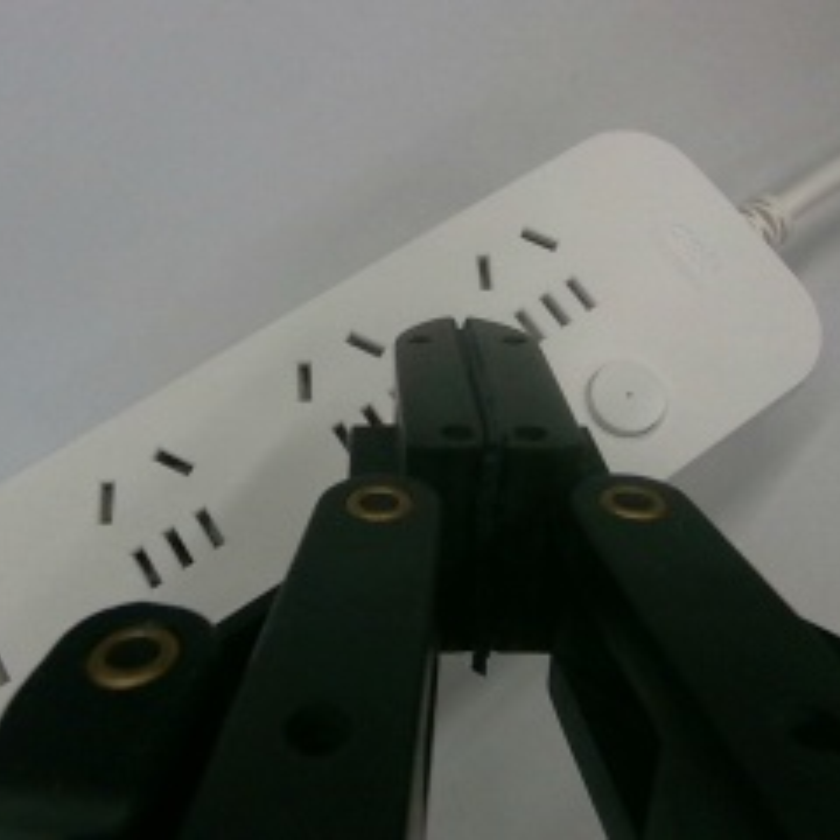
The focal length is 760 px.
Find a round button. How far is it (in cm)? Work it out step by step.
Location: (624, 393)
Edge pixels: (589, 399), (666, 399)
Size in pixels = 666 − 589 = 77 px
True size ≈ 1.5 cm
Depth = focal length × true size / size in pixels = 760 × 1.5 / 77 = 14.8 cm
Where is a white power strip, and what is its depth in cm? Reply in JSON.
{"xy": [610, 257], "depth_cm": 15.2}
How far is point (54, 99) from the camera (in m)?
0.199
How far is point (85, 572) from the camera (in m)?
0.132
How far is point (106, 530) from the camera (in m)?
0.134
